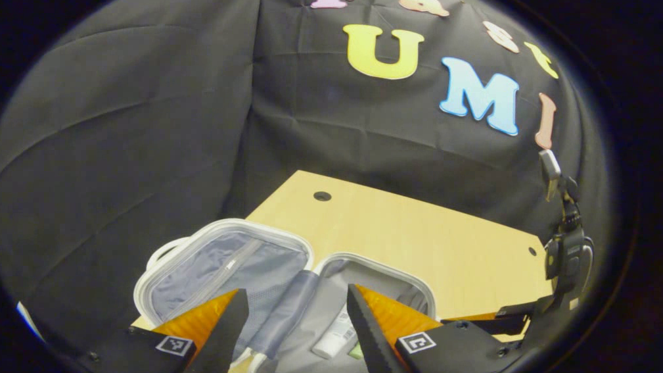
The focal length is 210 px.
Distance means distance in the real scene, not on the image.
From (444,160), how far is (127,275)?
1550 mm

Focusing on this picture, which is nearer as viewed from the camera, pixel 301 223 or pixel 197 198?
pixel 301 223

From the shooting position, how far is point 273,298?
29.3cm

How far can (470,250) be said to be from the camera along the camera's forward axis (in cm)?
54.6

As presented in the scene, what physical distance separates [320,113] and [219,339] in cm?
105.3

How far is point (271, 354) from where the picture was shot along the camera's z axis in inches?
7.30

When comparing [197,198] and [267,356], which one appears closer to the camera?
[267,356]

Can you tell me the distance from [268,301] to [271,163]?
3.180 ft

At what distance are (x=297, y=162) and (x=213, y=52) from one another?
814mm

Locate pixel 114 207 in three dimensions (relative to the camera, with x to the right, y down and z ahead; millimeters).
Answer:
(-784, 67, 453)

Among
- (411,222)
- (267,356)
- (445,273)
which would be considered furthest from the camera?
(411,222)

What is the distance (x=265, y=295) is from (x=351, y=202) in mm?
463

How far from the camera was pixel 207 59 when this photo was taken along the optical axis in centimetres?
69.9

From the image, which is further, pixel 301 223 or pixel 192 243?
pixel 301 223

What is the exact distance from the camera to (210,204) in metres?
1.020

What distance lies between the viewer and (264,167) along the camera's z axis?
117.0cm

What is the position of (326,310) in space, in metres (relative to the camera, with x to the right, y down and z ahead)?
(0.001, 0.246, 0.314)

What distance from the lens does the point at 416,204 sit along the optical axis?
2.522ft

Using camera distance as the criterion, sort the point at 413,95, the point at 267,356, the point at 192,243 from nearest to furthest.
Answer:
1. the point at 267,356
2. the point at 192,243
3. the point at 413,95

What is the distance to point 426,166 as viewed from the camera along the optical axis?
91.3cm

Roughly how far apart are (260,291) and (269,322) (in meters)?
0.085

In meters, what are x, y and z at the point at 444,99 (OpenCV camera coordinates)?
(0.547, -0.466, 0.808)

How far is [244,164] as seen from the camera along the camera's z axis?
46.81 inches
